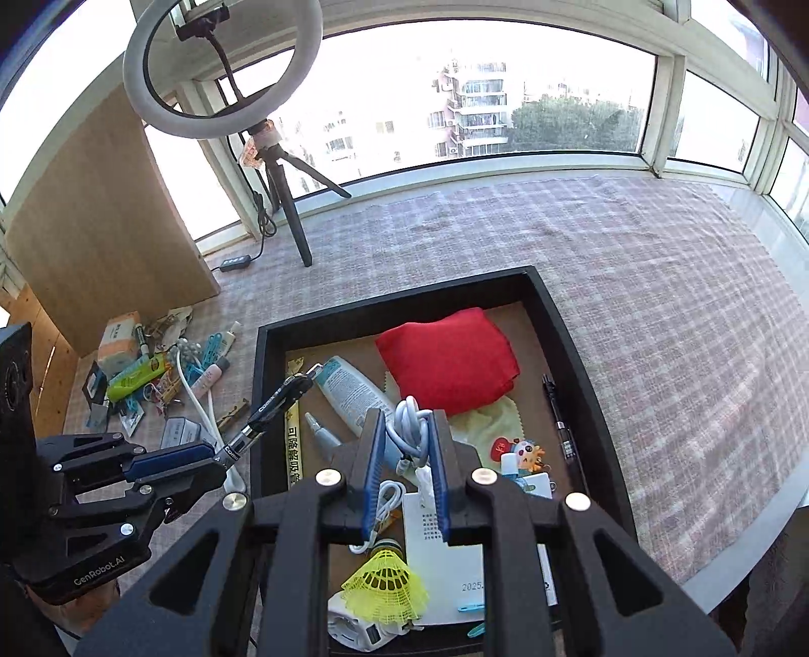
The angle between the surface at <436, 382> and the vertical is 79 deg.
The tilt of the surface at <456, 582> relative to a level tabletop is 1 deg.
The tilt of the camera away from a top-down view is 34 deg.
